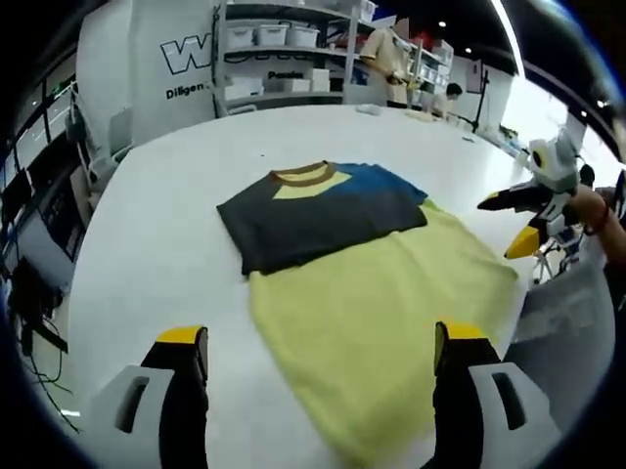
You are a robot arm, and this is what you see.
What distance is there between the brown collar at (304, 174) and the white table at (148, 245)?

approximately 12.1 inches

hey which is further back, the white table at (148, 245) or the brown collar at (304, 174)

the brown collar

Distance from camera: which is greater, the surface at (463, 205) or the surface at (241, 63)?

the surface at (241, 63)

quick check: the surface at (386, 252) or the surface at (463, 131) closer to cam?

the surface at (386, 252)

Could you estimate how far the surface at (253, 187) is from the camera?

approximately 13.7 inches

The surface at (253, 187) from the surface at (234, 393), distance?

approximately 12.4 inches

